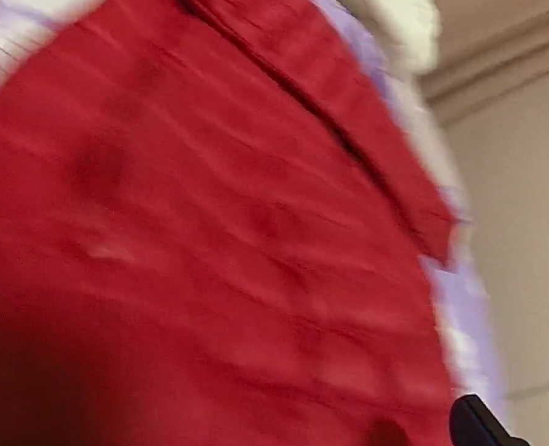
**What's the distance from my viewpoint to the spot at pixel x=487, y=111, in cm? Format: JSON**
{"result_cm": 153.8}

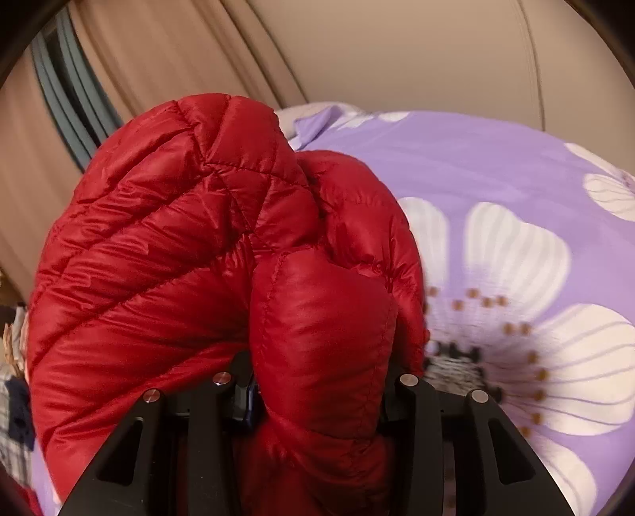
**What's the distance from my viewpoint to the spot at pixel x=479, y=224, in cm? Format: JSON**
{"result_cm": 12.8}

